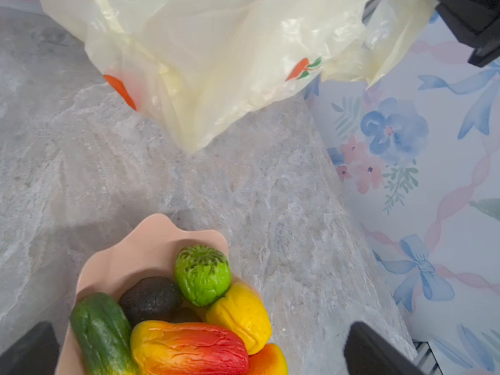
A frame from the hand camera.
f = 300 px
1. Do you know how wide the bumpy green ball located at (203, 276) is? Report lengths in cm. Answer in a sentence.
Side to side, the width of the bumpy green ball located at (203, 276) is about 6.5 cm.
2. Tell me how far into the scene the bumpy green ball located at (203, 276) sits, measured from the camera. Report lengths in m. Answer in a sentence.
Relative to the camera, the bumpy green ball located at (203, 276) sits at a depth of 0.351 m.
